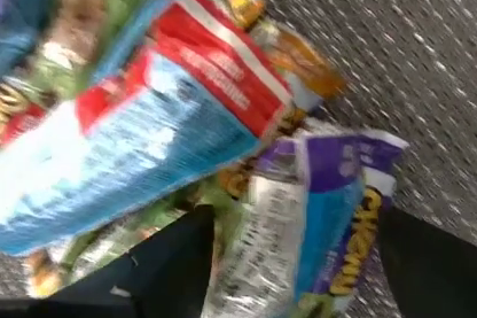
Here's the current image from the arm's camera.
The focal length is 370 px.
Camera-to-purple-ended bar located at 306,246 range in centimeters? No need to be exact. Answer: Approximately 9 cm
